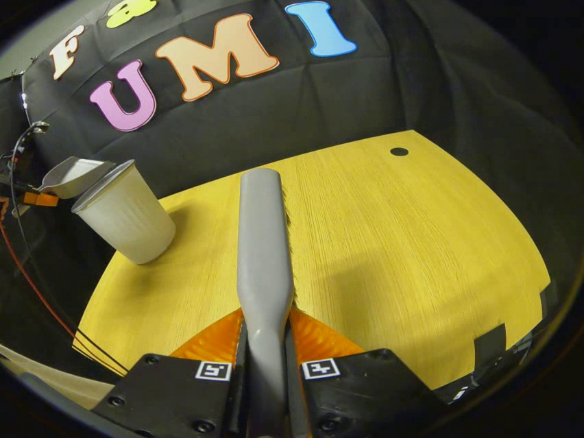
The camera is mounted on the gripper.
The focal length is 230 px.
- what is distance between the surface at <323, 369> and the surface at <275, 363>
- 3.4 centimetres
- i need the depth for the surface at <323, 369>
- 6.7 centimetres
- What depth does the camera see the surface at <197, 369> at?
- 6.2 centimetres
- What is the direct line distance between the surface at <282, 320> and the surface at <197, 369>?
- 5.4 centimetres
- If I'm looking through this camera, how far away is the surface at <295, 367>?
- 7.5 centimetres
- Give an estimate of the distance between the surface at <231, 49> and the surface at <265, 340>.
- 93.4 centimetres
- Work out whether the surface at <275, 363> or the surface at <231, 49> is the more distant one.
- the surface at <231, 49>
